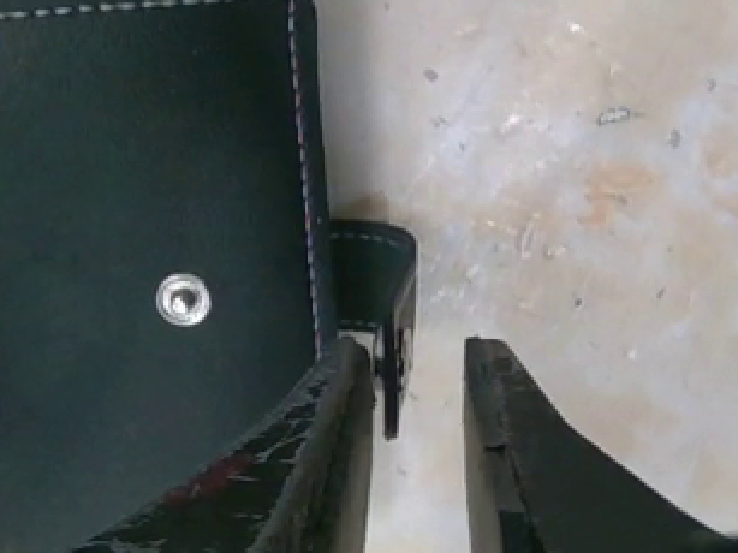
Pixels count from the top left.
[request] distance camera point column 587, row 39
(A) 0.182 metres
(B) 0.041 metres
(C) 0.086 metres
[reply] (A)
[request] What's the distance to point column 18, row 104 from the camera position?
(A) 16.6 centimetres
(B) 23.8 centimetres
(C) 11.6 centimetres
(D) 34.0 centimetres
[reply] (A)
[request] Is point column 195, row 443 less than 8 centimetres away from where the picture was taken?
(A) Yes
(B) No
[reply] (B)
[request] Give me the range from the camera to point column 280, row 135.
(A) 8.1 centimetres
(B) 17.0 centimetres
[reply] (B)
